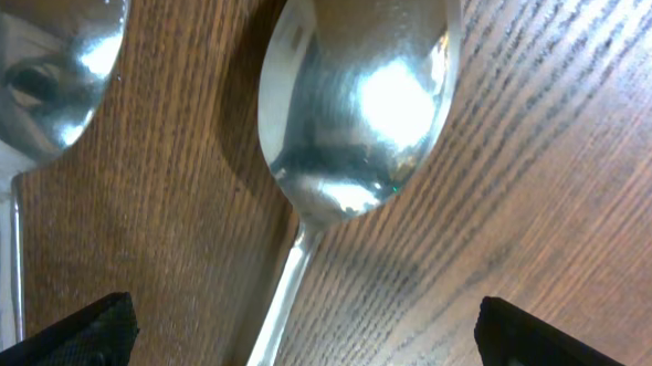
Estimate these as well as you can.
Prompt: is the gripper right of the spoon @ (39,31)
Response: Yes

